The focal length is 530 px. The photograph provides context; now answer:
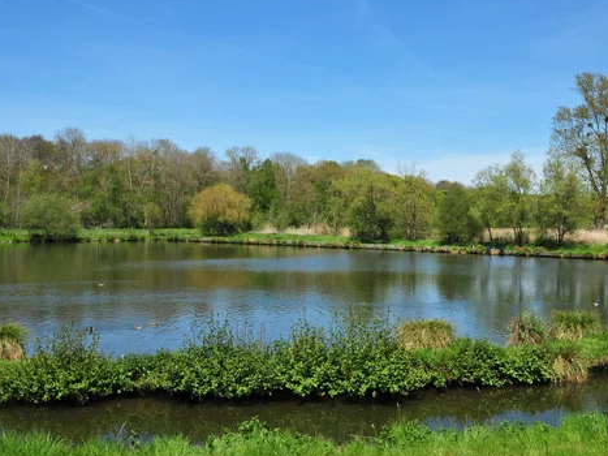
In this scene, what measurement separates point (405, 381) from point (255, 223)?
6752 centimetres

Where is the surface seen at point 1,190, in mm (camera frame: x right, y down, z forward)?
(-45040, -5513, 80875)

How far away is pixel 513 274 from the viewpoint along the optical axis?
37388mm

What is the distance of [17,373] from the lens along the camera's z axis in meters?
11.9

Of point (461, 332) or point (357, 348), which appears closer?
point (357, 348)

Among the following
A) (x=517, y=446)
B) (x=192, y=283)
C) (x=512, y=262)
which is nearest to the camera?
(x=517, y=446)

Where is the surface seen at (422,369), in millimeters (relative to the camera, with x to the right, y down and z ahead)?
(2879, 3432, 12879)

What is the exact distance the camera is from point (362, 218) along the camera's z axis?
6885 centimetres

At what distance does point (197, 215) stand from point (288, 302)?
5601 centimetres

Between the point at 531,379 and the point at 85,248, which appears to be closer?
the point at 531,379

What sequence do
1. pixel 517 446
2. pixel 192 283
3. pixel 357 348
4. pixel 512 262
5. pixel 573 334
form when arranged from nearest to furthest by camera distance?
pixel 517 446 < pixel 357 348 < pixel 573 334 < pixel 192 283 < pixel 512 262

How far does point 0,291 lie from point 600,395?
92.0 feet

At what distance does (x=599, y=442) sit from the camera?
6.76m

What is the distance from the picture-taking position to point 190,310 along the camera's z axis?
77.4 feet

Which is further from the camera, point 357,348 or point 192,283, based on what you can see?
point 192,283

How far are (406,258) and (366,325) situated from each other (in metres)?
37.9

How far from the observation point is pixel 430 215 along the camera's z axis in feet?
217

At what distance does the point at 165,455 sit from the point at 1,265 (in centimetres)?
4021

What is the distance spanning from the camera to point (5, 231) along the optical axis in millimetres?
71062

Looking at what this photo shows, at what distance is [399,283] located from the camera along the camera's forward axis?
32.6 meters

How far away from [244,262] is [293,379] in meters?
35.0

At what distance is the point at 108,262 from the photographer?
45031 millimetres

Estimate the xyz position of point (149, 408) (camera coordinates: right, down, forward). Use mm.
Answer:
(-3418, 3987, 11858)
